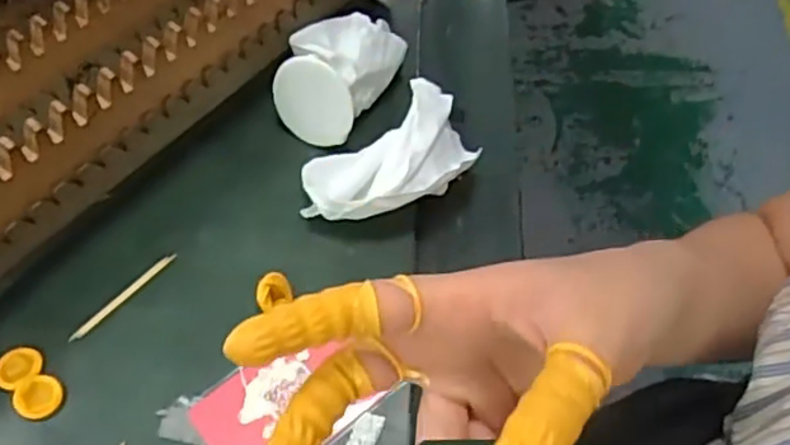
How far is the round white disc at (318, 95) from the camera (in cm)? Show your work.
Edge pixels: (313, 55), (313, 145)
True size ~ 5.2 cm
Size in pixels = 145 - 55 = 90 px
Focal length ~ 750 px
Depth = focal length * true size / size in pixels = 750 * 5.2 / 90 = 43.3 cm
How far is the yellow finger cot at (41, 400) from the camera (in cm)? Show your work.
Edge pixels: (11, 396), (64, 396)
True size ~ 2.5 cm
Size in pixels = 64 - 11 = 53 px
Depth = focal length * true size / size in pixels = 750 * 2.5 / 53 = 35.4 cm
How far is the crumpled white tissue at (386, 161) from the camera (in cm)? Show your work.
Edge pixels: (300, 215), (452, 95)
True size ~ 10.8 cm
Size in pixels = sqrt((452 - 300)**2 + (215 - 95)**2) = 194 px
Depth = focal length * true size / size in pixels = 750 * 10.8 / 194 = 41.8 cm
